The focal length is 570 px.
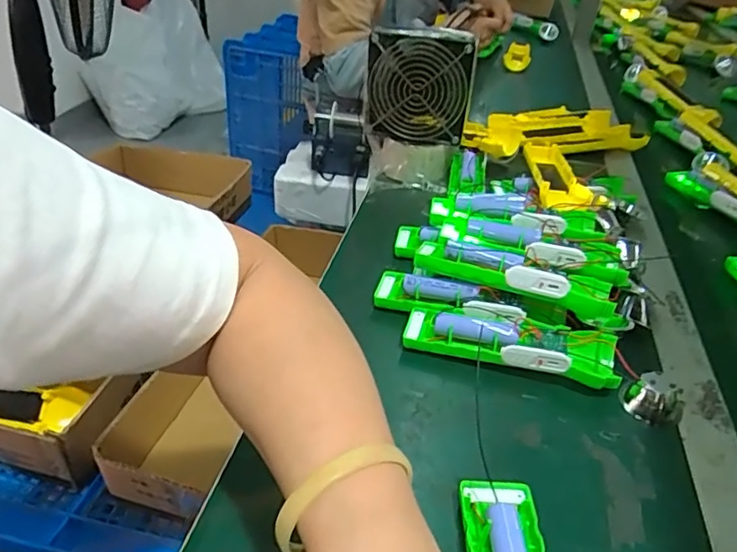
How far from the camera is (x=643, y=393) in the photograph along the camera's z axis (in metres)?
0.420

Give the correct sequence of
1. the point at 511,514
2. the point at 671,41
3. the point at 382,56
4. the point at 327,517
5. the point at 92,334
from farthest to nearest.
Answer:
the point at 671,41 > the point at 382,56 > the point at 511,514 > the point at 92,334 > the point at 327,517

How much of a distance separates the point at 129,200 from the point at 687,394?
0.421m

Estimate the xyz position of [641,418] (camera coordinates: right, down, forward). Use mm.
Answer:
(202, 105, 421)

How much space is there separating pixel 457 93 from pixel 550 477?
455 mm

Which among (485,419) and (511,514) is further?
(485,419)

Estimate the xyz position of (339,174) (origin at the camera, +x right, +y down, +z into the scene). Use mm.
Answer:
(-55, -193, 1080)

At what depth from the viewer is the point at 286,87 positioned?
1.907 meters

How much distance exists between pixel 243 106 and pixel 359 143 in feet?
3.661

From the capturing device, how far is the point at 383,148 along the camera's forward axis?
71.7 cm

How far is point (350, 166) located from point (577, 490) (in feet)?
2.659

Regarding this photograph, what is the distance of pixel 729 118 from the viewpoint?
3.627 ft

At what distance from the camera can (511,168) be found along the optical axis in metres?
0.787

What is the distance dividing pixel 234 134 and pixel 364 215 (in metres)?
1.534

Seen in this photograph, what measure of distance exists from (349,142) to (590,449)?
78.2 centimetres

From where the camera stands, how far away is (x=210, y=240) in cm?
27.3

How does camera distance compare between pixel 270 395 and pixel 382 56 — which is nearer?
pixel 270 395

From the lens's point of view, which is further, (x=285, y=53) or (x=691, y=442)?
(x=285, y=53)

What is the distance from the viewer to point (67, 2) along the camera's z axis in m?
1.002

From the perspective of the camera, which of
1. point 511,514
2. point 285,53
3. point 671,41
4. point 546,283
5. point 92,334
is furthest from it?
point 285,53

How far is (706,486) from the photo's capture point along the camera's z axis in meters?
0.370

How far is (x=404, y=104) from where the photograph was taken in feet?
2.216

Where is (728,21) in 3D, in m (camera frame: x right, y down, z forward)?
(1.057, -0.749, 1.672)
